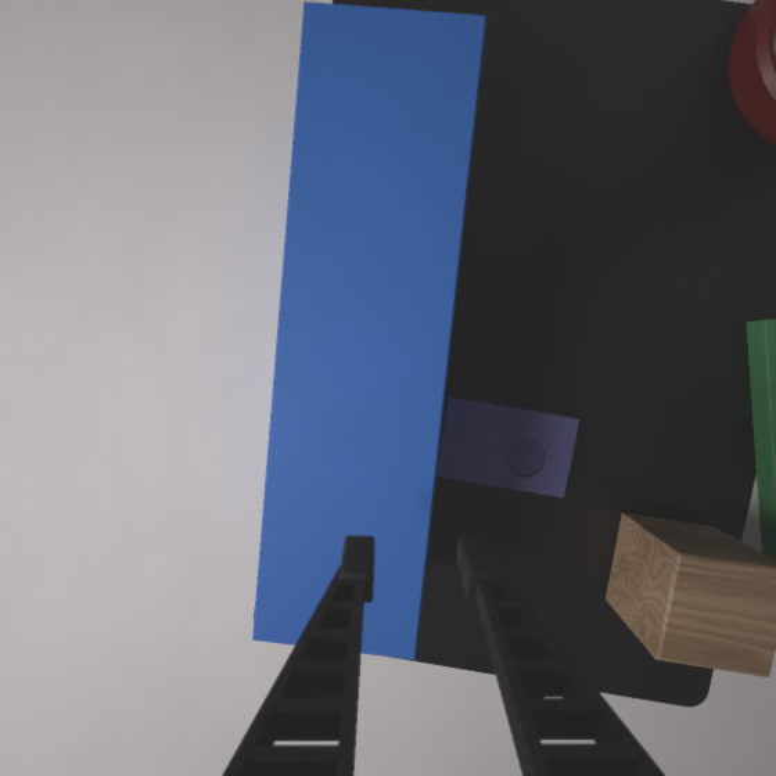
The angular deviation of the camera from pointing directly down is 5°.
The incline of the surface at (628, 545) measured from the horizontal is 90°.
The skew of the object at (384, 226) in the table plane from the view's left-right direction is 84°.
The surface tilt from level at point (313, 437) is 0°.
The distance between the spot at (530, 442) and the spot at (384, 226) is 5.5 inches.
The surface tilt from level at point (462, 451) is 0°.
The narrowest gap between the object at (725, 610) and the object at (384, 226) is 4.3 inches.
